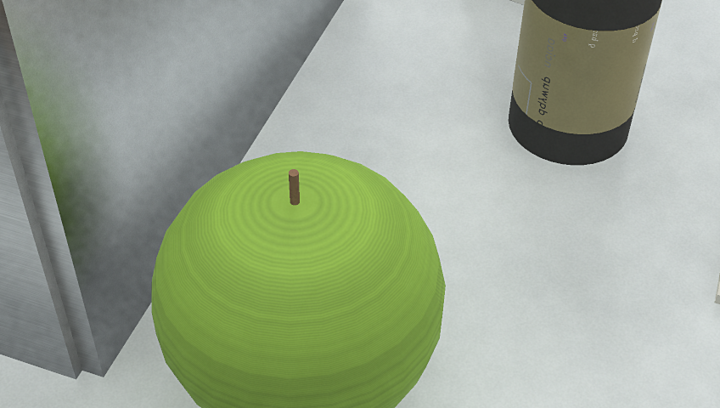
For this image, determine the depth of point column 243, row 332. about 10.5 inches
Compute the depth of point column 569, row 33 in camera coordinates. about 14.0 inches
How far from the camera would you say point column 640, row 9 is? about 13.7 inches
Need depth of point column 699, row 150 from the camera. about 15.7 inches
